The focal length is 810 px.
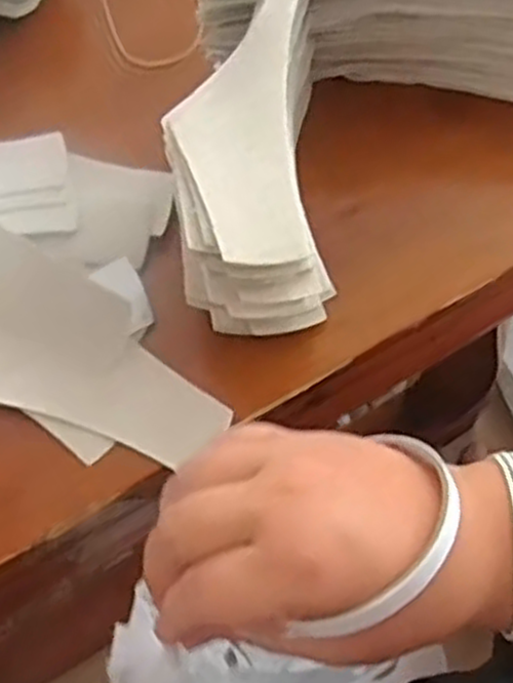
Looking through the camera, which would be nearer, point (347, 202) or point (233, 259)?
point (233, 259)

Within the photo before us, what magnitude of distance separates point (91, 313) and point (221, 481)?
0.163 meters

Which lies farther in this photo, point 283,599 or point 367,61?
point 367,61

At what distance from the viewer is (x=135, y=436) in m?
0.410

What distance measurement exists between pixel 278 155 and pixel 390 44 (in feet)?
0.527

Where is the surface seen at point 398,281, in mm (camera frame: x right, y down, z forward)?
(81, -34, 453)

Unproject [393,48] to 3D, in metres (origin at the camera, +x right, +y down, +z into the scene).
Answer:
(0.083, -0.178, 0.486)

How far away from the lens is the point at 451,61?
48.9 cm

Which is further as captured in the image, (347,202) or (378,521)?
(347,202)

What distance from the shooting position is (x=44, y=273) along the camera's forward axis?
41.2 cm

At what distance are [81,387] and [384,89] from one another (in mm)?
266

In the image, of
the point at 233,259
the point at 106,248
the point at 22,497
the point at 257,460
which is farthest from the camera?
the point at 106,248

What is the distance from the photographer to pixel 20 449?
1.348 ft

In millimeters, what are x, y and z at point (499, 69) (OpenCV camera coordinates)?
(148, -166, 485)

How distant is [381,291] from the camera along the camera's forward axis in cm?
45.0

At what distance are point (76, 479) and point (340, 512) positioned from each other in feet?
0.598

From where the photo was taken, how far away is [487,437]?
33.17 inches

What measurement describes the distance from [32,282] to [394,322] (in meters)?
0.190

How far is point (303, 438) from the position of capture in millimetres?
305

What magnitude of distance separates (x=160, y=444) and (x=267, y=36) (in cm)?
20.8

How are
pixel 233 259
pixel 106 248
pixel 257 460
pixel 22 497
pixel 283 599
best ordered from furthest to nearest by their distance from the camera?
1. pixel 106 248
2. pixel 22 497
3. pixel 233 259
4. pixel 257 460
5. pixel 283 599

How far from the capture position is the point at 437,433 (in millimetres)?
786

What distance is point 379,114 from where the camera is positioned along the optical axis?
50.1cm
